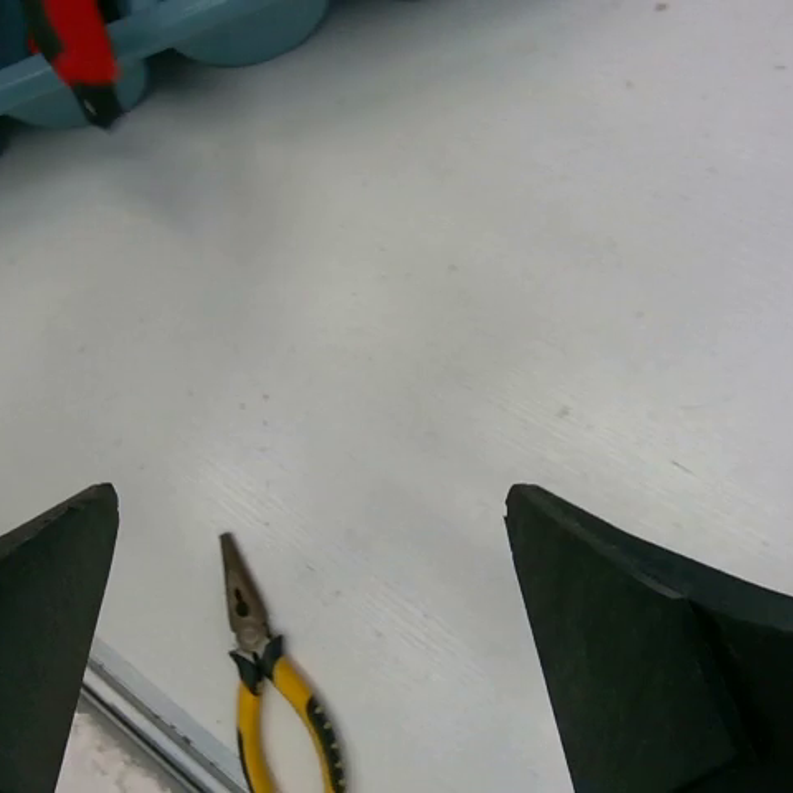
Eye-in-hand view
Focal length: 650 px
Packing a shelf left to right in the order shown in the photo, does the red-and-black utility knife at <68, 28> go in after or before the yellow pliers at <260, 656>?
before
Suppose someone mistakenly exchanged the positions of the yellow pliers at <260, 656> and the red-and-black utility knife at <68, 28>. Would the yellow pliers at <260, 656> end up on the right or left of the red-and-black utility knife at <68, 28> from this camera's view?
left
